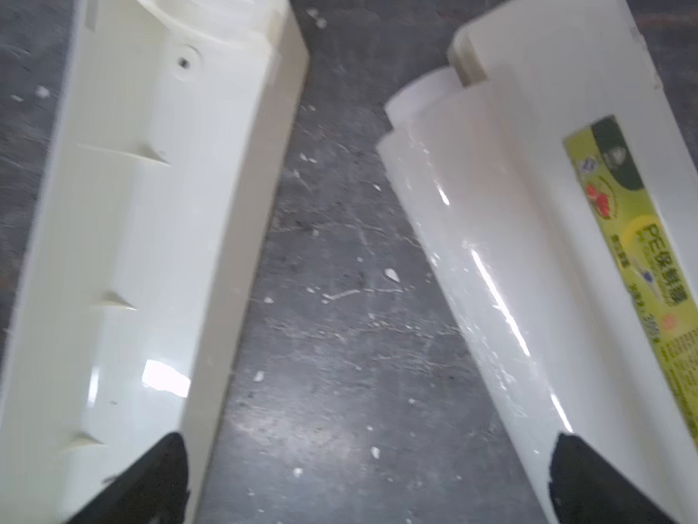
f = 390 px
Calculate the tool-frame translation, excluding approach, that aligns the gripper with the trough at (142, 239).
15.0 cm left / 2.6 cm down
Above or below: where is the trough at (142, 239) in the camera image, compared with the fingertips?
above
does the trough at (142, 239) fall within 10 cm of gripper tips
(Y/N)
N
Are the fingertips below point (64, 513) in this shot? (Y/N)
N
